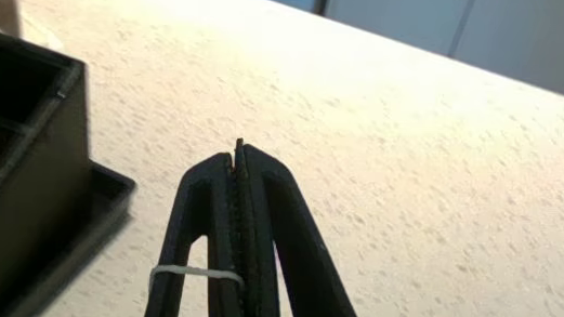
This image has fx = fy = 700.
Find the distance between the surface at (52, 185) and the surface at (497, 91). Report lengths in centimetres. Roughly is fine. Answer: 30 centimeters
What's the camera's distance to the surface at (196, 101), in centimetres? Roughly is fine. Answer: 42 centimeters
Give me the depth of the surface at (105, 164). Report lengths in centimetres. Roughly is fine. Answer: 37 centimeters
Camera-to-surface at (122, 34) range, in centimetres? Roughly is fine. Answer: 46 centimeters
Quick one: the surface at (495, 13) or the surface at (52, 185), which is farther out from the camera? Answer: the surface at (495, 13)
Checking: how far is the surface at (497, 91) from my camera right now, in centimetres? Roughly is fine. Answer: 47 centimeters
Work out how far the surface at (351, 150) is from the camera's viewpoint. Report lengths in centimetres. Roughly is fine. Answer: 40 centimeters
